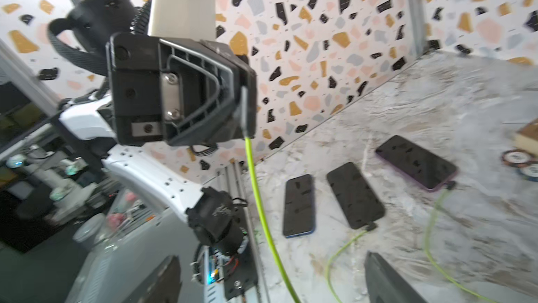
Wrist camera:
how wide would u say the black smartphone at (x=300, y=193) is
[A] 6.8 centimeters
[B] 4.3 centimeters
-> A
